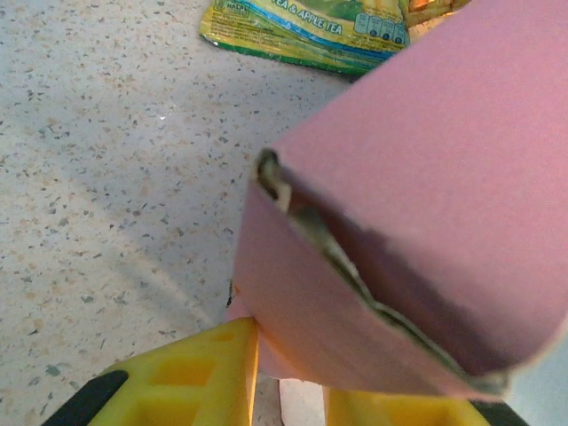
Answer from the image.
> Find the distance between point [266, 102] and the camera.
202 millimetres
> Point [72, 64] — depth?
179 millimetres
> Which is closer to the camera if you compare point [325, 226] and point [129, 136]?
point [325, 226]
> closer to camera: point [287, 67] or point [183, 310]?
point [183, 310]
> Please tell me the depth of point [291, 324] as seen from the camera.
73 millimetres
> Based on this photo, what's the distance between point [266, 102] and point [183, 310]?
124 millimetres
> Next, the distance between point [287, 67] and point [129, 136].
107 millimetres
